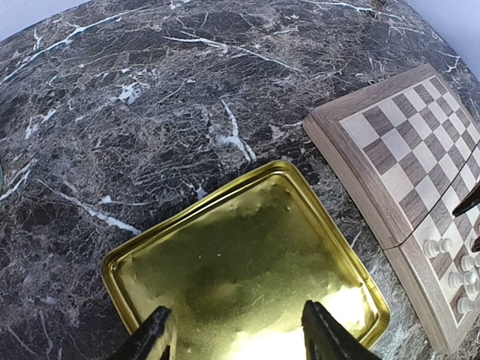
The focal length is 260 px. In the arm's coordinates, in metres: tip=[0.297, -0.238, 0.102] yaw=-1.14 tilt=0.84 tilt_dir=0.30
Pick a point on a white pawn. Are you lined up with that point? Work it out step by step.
White pawn: pixel (432, 247)
Where the gripper would land if it went straight down: (221, 303)
Error right in the image ≈ 0.191 m
Error up in the image ≈ 0.028 m
Image right, in the arm's axes = (cos(yaw), sin(yaw)) = (cos(-1.14), sin(-1.14)) = (0.418, -0.909)
Image up, in the arm's axes = (-sin(yaw), cos(yaw)) = (0.909, 0.418)
Move = error right * image right + error up * image up = 0.191 * (0.418, -0.909) + 0.028 * (0.909, 0.418) = (0.105, -0.162) m
Target = tip + move = (0.297, -0.238) + (0.105, -0.162) = (0.402, -0.400) m
Distance to move = sqrt(0.105^2 + (-0.162)^2) = 0.193 m
Lined up (within 0.02 m)? 0.193 >= 0.02, so no
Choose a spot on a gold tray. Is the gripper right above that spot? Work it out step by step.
Gold tray: pixel (237, 262)
Where the gripper would land if it went straight down: (221, 303)
Error right in the image ≈ 0.012 m
Error up in the image ≈ 0.031 m
Image right, in the arm's axes = (cos(yaw), sin(yaw)) = (cos(-1.14), sin(-1.14)) = (0.418, -0.909)
Image up, in the arm's axes = (-sin(yaw), cos(yaw)) = (0.909, 0.418)
Move = error right * image right + error up * image up = 0.012 * (0.418, -0.909) + 0.031 * (0.909, 0.418) = (0.033, 0.002) m
Target = tip + move = (0.297, -0.238) + (0.033, 0.002) = (0.330, -0.236) m
Distance to move = sqrt(0.033^2 + 0.002^2) = 0.033 m
Lined up (within 0.02 m)? 0.033 >= 0.02, so no
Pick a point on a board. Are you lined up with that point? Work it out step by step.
Board: pixel (399, 139)
Where the gripper would land if it went straight down: (221, 303)
Error right in the image ≈ 0.178 m
Error up in the image ≈ 0.140 m
Image right, in the arm's axes = (cos(yaw), sin(yaw)) = (cos(-1.14), sin(-1.14)) = (0.418, -0.909)
Image up, in the arm's axes = (-sin(yaw), cos(yaw)) = (0.909, 0.418)
Move = error right * image right + error up * image up = 0.178 * (0.418, -0.909) + 0.140 * (0.909, 0.418) = (0.202, -0.103) m
Target = tip + move = (0.297, -0.238) + (0.202, -0.103) = (0.499, -0.341) m
Distance to move = sqrt(0.202^2 + (-0.103)^2) = 0.227 m
Lined up (within 0.02 m)? 0.227 >= 0.02, so no
